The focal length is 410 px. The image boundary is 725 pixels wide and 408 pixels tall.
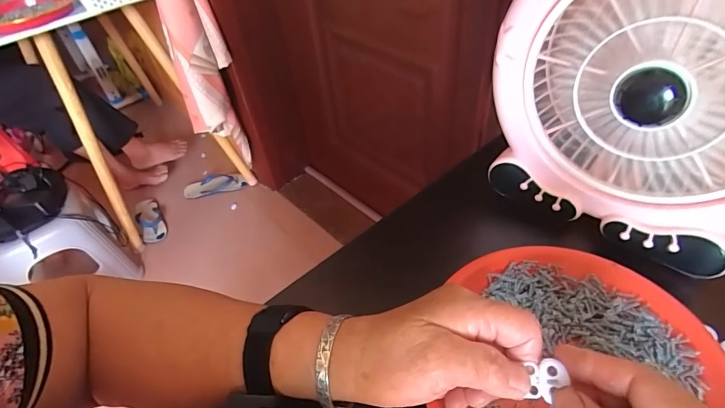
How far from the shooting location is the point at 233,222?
5.014ft

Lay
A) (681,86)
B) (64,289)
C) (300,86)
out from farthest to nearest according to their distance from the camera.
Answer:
(300,86) > (64,289) > (681,86)

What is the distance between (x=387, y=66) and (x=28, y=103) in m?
1.122

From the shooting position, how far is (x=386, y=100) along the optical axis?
44.73 inches

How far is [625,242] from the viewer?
346mm

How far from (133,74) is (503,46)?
227.2cm

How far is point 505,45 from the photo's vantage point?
33.6 centimetres

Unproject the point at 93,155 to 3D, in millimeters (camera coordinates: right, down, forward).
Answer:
(-842, -152, 1276)

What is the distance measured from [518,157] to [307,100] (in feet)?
4.049

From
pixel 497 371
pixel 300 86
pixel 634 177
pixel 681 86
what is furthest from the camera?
pixel 300 86

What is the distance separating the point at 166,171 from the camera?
1.609m

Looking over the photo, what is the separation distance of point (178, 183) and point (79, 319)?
4.746 ft

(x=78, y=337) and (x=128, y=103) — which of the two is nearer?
(x=78, y=337)

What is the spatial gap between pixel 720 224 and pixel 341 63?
991 mm

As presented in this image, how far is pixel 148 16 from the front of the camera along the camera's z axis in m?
1.115

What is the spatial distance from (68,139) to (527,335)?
4.970 ft

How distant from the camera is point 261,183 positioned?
1.599 metres

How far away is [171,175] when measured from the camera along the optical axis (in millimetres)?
1617

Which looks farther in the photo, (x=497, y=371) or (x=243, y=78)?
(x=243, y=78)

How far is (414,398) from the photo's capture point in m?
0.207

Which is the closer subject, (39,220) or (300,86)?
(39,220)

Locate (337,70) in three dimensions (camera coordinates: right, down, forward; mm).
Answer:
(-73, -386, 1185)

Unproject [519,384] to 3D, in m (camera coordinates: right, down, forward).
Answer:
(0.083, 0.096, 0.216)
